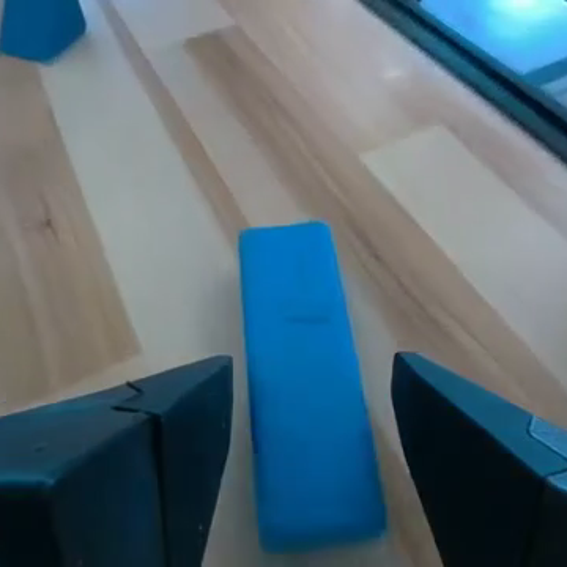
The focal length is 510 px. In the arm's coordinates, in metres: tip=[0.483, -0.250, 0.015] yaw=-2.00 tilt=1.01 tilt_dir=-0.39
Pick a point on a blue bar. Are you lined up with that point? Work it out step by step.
Blue bar: pixel (303, 374)
Where the gripper would land, going straight down: (310, 377)
Gap right in the picture ≈ -0.001 m
Gap up in the picture ≈ -0.004 m
Picture right, in the arm's axes = (cos(yaw), sin(yaw)) = (cos(-2.00), sin(-2.00)) = (-0.416, -0.909)
Picture up, in the arm's axes = (-sin(yaw), cos(yaw)) = (0.909, -0.416)
Move = gap right · picture right + gap up · picture up = -0.001 · (-0.416, -0.909) + (-0.004) · (0.909, -0.416) = (-0.003, 0.003) m
Target = tip + move = (0.483, -0.250) + (-0.003, 0.003) = (0.480, -0.247) m
Length of the move = √((-0.003)² + 0.003²) = 0.004 m
Lined up (within 0.02 m)? 0.004 < 0.02, so yes
